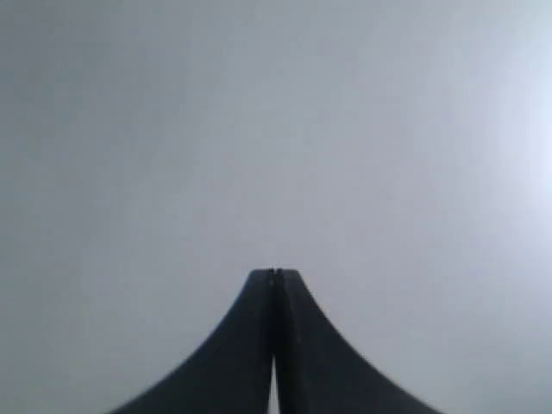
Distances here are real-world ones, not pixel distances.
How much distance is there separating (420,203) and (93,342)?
0.623 metres

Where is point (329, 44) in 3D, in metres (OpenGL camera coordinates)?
(0.097, 0.250, -0.742)

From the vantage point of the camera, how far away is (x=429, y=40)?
786mm

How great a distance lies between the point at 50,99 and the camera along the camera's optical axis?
62.7 cm

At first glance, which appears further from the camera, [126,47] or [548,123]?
[548,123]

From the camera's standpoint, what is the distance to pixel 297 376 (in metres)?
0.070

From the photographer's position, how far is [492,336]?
0.934m

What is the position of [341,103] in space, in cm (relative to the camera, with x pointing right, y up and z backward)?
(12.0, 15.1, -76.4)

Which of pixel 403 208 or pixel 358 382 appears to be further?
pixel 403 208

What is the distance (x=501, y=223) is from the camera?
896 mm

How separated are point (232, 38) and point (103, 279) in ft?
1.424

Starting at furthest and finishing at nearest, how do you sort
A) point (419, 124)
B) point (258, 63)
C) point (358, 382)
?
point (419, 124) → point (258, 63) → point (358, 382)

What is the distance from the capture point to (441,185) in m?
0.839

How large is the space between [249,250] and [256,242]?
18 mm

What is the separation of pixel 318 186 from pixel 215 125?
21.5 cm

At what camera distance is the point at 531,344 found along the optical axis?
0.971 metres

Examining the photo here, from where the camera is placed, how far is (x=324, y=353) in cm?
7.6

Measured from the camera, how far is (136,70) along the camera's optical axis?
2.170 feet

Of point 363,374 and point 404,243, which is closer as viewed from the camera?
point 363,374

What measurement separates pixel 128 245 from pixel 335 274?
0.374 meters

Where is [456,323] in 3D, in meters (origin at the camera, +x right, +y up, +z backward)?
(0.383, -0.284, -0.900)

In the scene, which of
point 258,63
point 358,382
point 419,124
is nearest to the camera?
point 358,382

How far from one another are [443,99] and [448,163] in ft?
0.406
